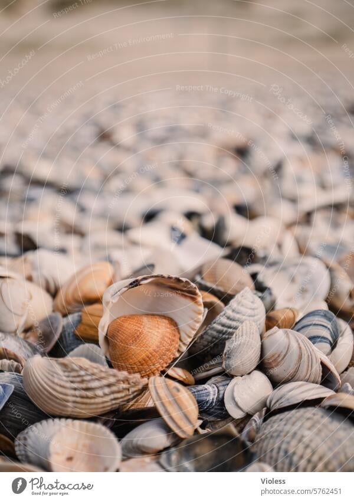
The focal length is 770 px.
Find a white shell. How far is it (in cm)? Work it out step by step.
Pixel: (155, 303)
Edge pixels: (103, 303), (202, 304)
Size in pixels = sqrt((202 - 103)^2 + (304 - 303)^2) = 99 px
True size ≈ 3.2 cm
Distance = focal length * true size / size in pixels = 770 * 3.2 / 99 = 24.9 cm
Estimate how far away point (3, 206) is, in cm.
27.0
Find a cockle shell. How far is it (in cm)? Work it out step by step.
Pixel: (78, 386)
Edge pixels: (23, 381), (140, 392)
Size in pixels = sqrt((140 - 23)^2 + (392 - 381)^2) = 118 px
True size ≈ 3.6 cm
Distance = focal length * true size / size in pixels = 770 * 3.6 / 118 = 23.5 cm
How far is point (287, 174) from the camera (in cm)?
27.6
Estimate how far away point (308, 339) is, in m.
0.251
